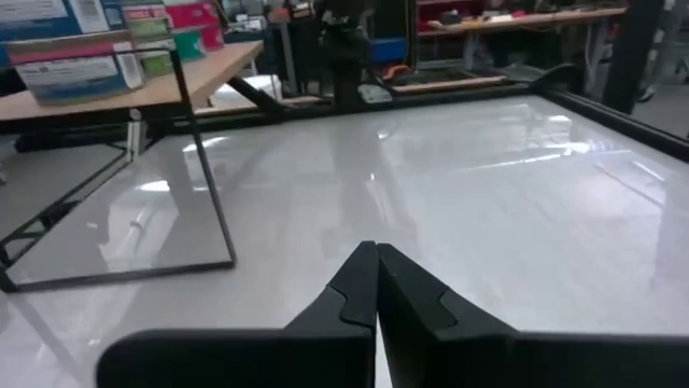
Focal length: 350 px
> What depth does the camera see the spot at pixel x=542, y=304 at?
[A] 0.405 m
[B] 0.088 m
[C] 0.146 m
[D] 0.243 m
D
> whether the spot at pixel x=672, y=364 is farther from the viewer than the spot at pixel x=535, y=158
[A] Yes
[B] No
B
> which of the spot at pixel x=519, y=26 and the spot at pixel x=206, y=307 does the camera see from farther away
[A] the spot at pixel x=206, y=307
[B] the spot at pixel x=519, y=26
B
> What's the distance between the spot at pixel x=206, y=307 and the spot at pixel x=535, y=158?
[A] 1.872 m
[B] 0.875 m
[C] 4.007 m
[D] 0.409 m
D
